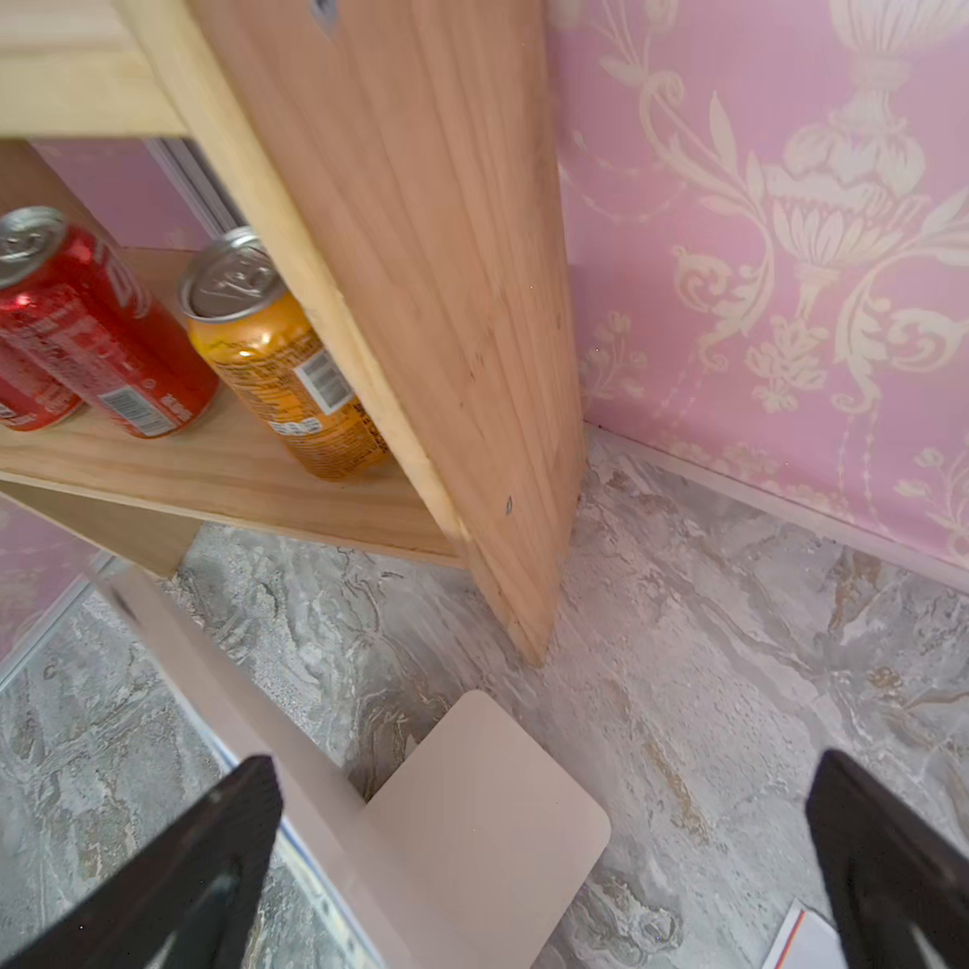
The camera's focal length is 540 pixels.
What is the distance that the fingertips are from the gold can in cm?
19.5 centimetres
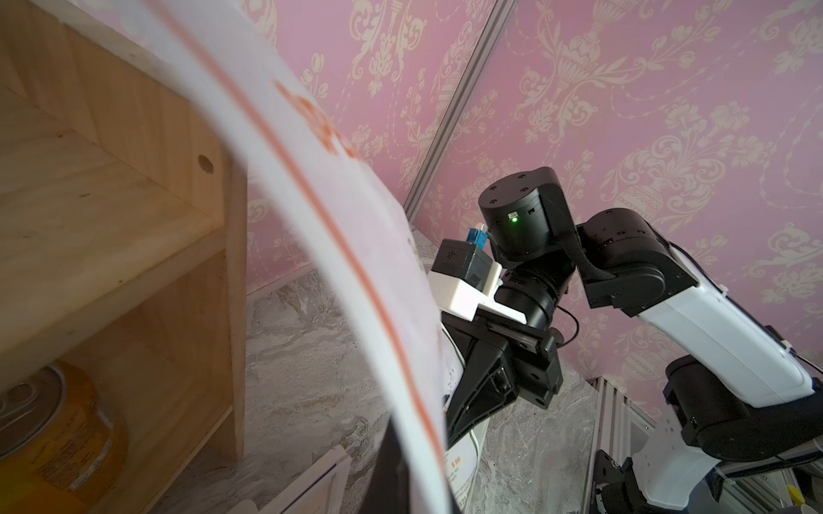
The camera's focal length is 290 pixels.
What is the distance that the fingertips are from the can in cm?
22.7 centimetres
